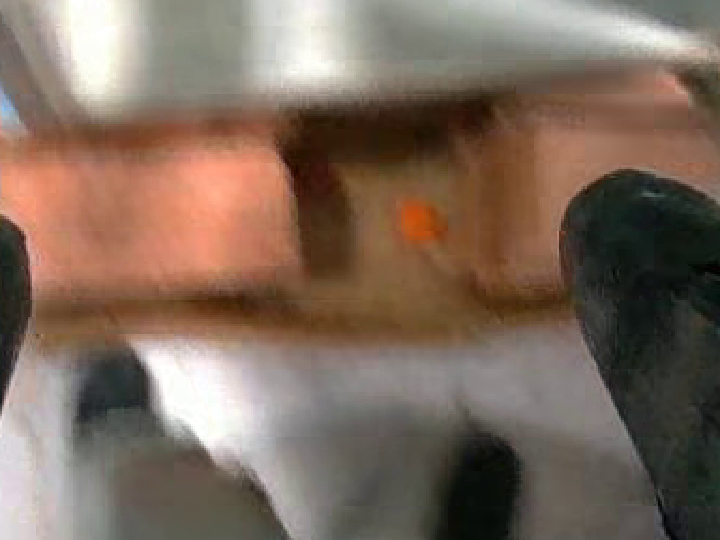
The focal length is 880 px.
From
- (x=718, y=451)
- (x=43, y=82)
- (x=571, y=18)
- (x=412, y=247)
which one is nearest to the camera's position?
(x=718, y=451)

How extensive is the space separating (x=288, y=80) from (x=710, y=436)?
421 millimetres

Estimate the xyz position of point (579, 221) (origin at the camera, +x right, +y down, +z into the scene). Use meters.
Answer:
(0.024, -0.006, 0.100)

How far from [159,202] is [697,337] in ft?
1.684

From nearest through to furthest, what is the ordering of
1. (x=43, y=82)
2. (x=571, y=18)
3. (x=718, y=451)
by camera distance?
(x=718, y=451) → (x=43, y=82) → (x=571, y=18)

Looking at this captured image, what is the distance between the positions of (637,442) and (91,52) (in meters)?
0.421

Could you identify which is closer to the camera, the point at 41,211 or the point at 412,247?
the point at 41,211

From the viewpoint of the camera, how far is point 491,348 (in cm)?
72.8

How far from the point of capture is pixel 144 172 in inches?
22.03

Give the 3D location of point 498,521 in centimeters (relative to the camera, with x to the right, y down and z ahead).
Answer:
(10.5, 19.5, 70.9)

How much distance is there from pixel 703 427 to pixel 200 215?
509 millimetres

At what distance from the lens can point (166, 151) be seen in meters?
0.562

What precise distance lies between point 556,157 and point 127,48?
278 mm

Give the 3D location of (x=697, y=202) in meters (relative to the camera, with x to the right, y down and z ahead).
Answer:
(0.034, -0.007, 0.092)

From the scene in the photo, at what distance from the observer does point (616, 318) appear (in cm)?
9.2

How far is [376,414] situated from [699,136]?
0.313 meters

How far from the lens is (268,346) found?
0.687 meters

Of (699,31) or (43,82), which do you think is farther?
(699,31)

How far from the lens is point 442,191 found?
0.710m

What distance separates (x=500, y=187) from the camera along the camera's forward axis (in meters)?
0.616

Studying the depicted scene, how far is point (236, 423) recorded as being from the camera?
0.677 meters

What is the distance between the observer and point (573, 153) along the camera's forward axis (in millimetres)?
568

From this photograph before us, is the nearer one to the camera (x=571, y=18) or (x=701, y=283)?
(x=701, y=283)
